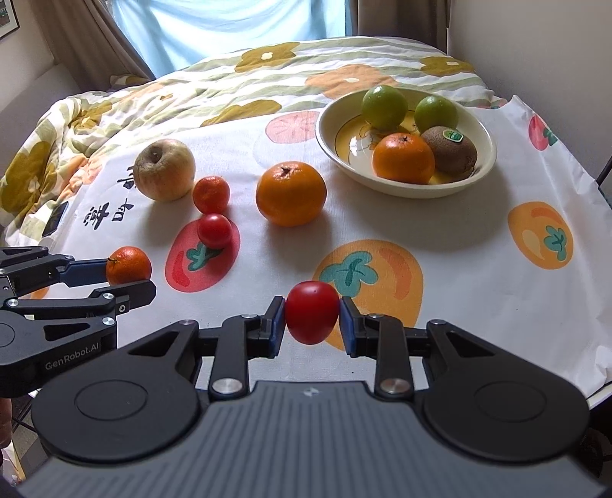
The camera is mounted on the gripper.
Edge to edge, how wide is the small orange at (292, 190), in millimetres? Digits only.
59
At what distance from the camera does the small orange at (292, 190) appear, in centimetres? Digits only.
22.6
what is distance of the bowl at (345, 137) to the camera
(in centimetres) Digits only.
31.7
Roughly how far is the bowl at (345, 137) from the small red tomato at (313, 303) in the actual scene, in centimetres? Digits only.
24.0
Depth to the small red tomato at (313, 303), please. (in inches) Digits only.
5.2
